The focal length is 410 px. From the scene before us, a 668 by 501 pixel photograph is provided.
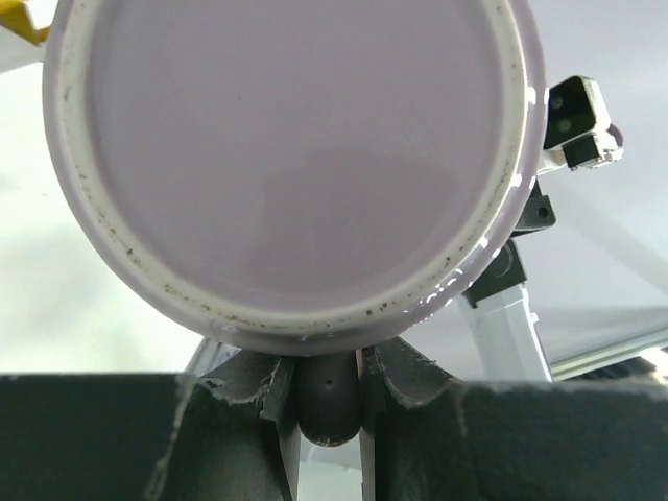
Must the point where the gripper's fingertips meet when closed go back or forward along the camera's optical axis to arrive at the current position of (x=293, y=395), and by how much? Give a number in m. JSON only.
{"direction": "back", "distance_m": 0.058}

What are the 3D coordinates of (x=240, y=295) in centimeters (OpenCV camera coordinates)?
(-1.9, 0.8, 8.4)

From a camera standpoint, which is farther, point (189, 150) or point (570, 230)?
point (570, 230)

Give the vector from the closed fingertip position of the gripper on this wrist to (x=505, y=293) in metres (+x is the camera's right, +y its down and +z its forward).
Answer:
(0.161, 0.019, 0.234)

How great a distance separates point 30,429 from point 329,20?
0.079m

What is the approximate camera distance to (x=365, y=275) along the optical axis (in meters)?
0.084

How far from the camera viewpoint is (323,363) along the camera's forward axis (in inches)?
3.88

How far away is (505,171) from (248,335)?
2.42 inches

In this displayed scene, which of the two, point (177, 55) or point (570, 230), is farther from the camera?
point (570, 230)

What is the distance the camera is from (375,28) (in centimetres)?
7.9

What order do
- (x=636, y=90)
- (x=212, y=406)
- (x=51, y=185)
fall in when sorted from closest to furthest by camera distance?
(x=212, y=406), (x=51, y=185), (x=636, y=90)

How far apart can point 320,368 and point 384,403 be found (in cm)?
3.6

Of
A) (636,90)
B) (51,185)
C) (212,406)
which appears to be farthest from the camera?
(636,90)

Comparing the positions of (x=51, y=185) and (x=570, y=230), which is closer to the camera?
(x=51, y=185)

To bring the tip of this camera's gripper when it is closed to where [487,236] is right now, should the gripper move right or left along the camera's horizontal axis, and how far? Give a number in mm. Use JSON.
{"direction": "right", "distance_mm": 31}

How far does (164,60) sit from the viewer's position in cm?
8.2

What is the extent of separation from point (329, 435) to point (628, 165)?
773 mm

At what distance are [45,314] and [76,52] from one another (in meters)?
0.296

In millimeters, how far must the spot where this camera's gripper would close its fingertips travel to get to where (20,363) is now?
248

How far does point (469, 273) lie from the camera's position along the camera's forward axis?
0.084m

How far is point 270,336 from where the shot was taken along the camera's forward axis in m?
0.084

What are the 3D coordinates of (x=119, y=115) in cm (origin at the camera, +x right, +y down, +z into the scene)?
(-4.3, -2.8, 8.2)

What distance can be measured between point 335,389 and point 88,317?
0.340 metres

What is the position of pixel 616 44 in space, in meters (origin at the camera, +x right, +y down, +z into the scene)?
(0.429, -0.320, 0.616)

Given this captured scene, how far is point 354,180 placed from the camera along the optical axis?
0.082 m

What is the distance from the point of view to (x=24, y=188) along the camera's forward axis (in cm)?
32.9

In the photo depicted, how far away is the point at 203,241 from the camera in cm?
8.3
